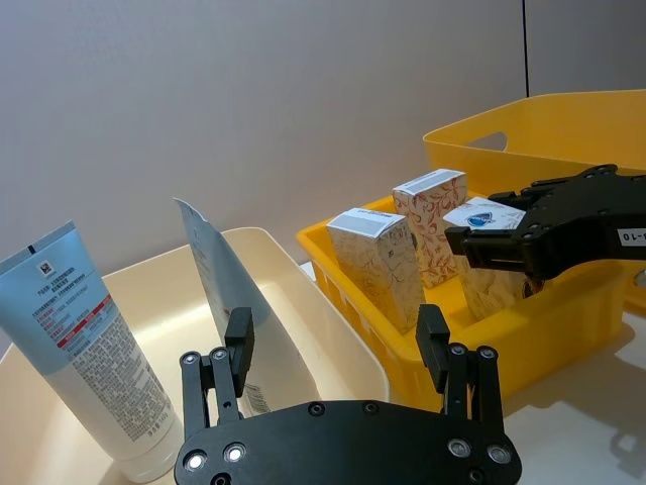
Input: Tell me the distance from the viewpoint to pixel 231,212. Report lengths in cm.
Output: 47.3 centimetres
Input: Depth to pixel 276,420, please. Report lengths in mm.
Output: 119 millimetres
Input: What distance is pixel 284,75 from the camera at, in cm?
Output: 44.4 centimetres
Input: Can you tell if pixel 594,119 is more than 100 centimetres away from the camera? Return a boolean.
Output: false
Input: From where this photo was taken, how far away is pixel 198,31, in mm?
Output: 401 millimetres
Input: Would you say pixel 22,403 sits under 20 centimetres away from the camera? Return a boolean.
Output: false
